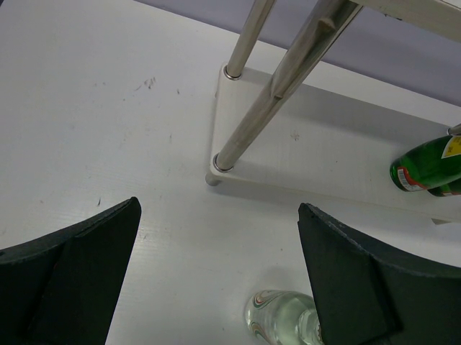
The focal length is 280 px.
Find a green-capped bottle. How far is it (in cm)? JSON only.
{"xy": [431, 165], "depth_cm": 40.8}
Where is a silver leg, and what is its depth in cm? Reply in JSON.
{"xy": [330, 16], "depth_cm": 16.5}
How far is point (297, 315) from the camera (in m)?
0.287
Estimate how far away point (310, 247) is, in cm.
12.8
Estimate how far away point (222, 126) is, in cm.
40.6
